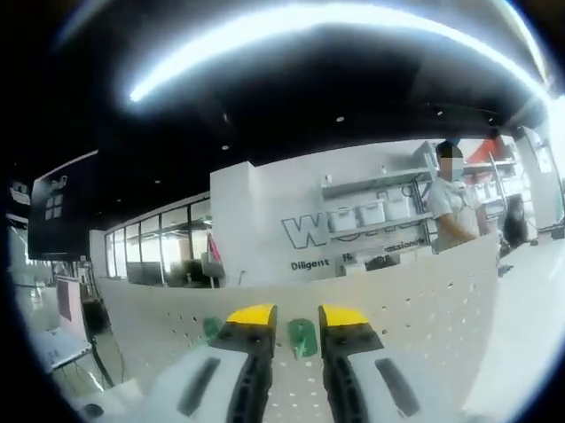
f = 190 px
Point (x=252, y=220) lies at roughly 2.64 m from the camera.
Relative to the camera, point (x=406, y=164) sits at a depth of 2.40 m.
Along the camera's viewing axis, point (x=270, y=280) is 2.63 m out.
